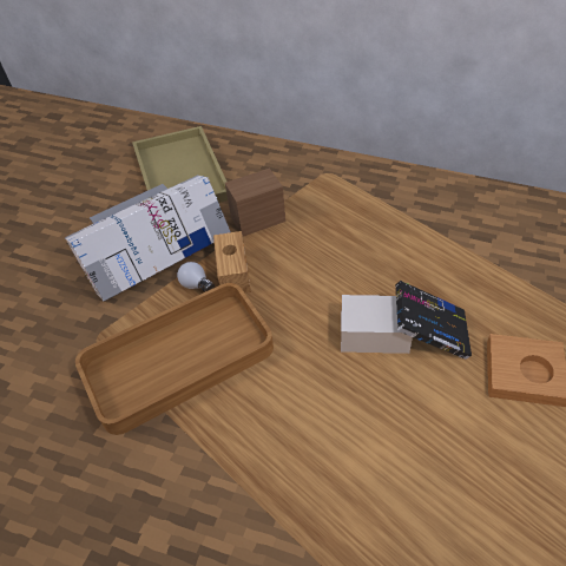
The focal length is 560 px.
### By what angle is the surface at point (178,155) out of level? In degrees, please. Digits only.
0

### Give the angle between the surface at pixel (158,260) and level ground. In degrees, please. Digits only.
64

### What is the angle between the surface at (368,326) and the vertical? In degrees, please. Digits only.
88

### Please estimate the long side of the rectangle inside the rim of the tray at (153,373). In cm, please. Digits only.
17.6

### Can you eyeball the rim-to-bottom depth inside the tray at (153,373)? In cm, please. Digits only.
1.9

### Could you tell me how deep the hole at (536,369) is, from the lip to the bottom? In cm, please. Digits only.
1.1

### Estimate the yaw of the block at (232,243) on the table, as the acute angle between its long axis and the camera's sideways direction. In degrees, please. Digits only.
82

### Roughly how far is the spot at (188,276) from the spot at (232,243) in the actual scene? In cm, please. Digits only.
6.4

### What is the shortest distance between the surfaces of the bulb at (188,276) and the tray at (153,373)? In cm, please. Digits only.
0.6

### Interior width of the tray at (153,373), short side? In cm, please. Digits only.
8.9

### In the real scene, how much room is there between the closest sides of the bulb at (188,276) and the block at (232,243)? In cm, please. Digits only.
0.6

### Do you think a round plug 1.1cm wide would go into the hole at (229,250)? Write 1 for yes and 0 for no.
1

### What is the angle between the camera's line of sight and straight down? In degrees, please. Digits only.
41

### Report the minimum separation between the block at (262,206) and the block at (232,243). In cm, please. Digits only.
2.6

